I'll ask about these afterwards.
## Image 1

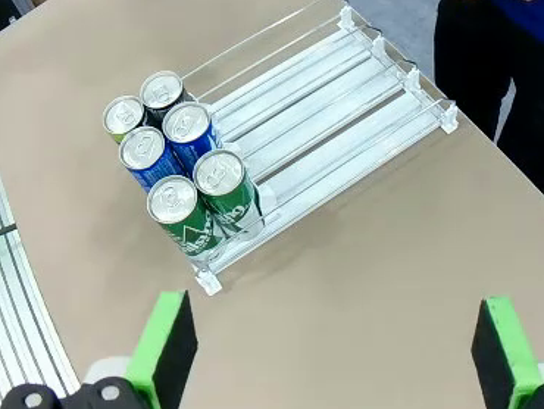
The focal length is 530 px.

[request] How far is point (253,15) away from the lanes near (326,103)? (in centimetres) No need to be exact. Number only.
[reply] 21
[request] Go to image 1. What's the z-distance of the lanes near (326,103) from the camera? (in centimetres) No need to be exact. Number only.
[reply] 69
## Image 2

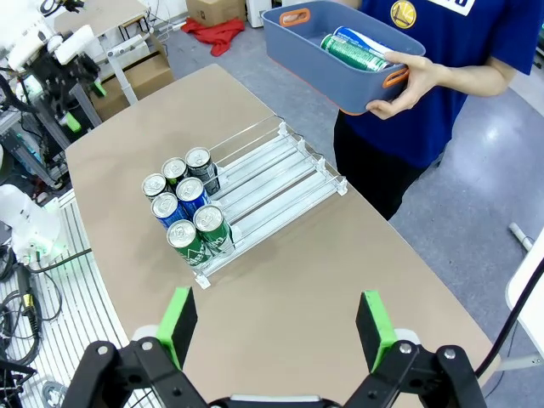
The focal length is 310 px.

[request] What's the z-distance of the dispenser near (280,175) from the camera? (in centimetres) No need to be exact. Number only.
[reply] 71
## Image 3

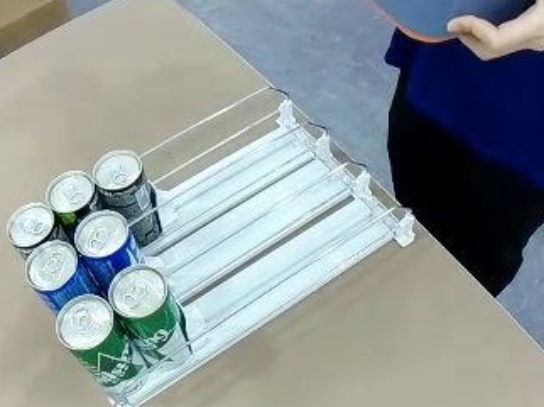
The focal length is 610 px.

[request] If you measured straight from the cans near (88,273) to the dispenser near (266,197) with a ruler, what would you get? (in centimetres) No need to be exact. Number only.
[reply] 25
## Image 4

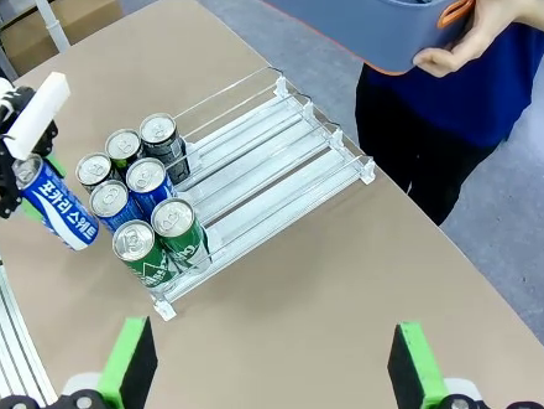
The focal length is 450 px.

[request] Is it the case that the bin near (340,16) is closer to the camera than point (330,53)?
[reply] yes
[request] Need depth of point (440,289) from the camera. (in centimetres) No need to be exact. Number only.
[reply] 59
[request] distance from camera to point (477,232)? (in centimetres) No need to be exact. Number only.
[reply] 161
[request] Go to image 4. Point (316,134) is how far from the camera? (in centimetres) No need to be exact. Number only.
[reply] 72
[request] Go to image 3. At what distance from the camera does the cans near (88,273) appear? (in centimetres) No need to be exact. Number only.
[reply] 55
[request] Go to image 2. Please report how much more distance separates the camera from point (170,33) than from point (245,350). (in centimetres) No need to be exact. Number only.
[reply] 228
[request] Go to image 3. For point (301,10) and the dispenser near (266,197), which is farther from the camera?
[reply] point (301,10)
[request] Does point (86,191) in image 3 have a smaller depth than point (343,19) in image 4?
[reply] no
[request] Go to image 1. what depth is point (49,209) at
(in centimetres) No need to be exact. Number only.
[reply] 70
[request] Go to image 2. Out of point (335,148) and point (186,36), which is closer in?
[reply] point (335,148)
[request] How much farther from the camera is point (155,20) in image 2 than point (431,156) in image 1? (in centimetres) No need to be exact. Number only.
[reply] 208
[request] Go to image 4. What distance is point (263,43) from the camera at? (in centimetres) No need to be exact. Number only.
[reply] 213
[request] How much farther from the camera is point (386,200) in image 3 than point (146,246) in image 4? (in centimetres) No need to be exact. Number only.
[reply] 21
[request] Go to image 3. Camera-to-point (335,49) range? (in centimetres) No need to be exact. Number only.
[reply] 222
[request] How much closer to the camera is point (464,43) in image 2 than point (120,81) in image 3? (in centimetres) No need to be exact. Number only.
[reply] 45
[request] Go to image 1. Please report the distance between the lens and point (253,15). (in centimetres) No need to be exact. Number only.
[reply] 79
